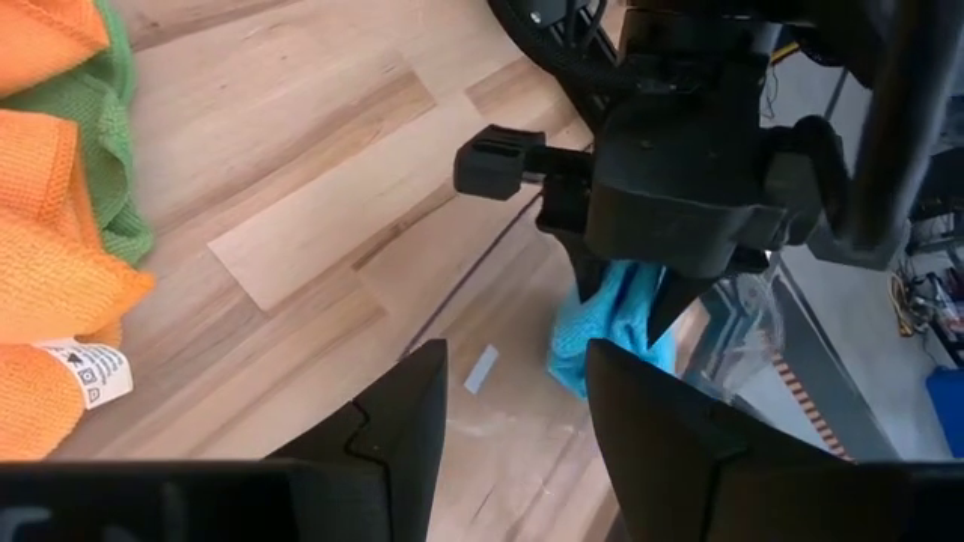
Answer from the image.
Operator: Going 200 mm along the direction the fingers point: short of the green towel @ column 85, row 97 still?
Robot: no
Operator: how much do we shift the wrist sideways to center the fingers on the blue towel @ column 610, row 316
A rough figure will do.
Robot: right 6 cm
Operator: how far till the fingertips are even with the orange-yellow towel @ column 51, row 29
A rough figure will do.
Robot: 11 cm
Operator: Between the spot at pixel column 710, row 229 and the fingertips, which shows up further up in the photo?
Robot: the spot at pixel column 710, row 229
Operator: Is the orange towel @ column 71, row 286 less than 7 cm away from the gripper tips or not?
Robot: no
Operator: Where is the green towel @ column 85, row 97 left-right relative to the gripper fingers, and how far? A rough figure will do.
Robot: left 18 cm
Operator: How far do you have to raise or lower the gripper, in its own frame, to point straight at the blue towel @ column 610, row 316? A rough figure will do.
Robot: down 5 cm
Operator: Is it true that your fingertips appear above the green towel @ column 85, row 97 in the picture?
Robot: no
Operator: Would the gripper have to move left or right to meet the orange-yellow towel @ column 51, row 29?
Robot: left
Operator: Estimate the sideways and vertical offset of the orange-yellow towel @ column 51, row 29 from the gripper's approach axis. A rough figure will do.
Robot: left 17 cm, up 8 cm
